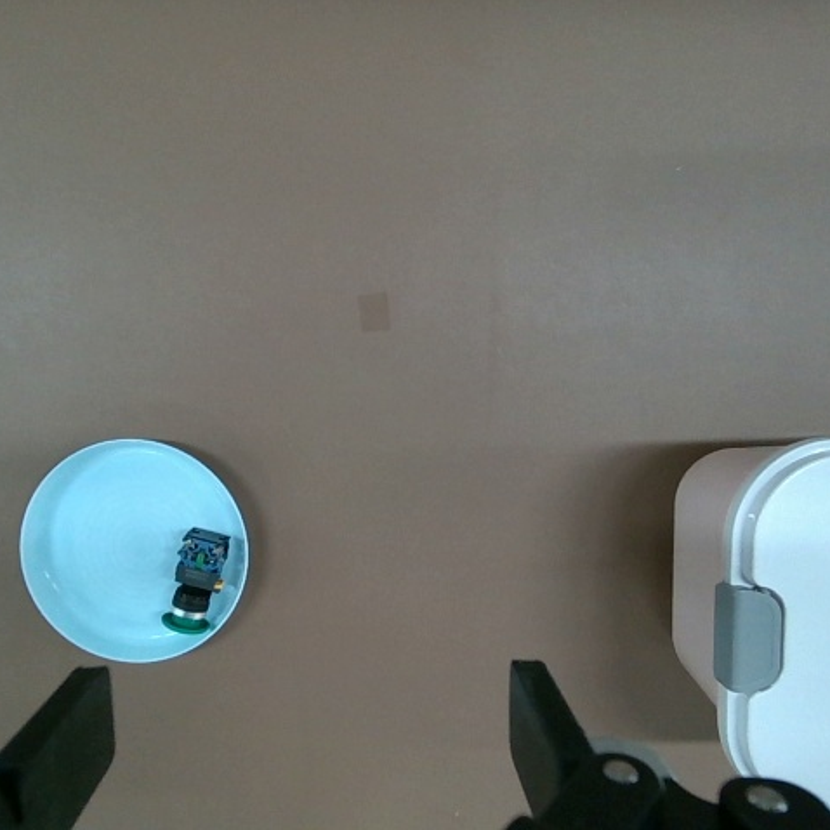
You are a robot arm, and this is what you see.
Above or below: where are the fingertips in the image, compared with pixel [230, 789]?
Above

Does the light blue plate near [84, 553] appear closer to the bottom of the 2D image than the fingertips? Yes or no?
No

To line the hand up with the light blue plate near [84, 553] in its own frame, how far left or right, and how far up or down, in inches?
Left 8.5 in / down 3.2 in

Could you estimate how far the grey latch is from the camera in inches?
Approx. 15.7 in

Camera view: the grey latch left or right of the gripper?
Right

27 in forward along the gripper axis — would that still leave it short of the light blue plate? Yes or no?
No

